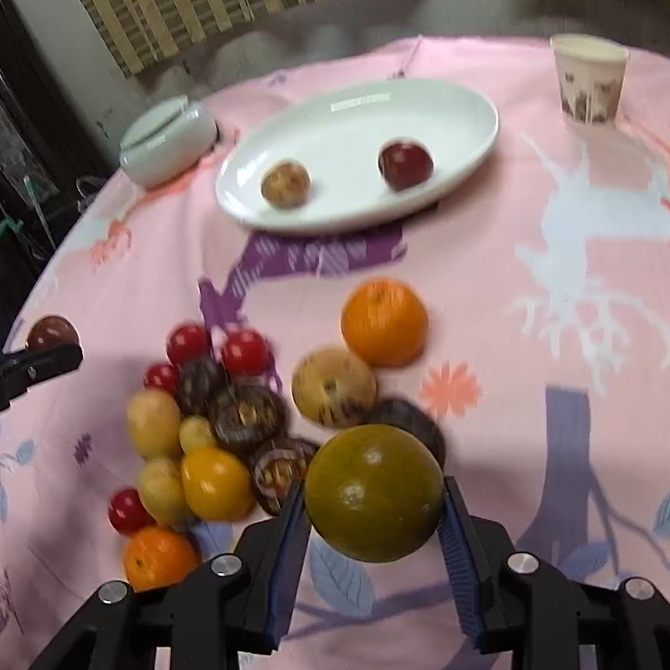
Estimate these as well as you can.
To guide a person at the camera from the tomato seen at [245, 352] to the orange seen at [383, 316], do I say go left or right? right
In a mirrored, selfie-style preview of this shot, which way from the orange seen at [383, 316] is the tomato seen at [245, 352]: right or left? right
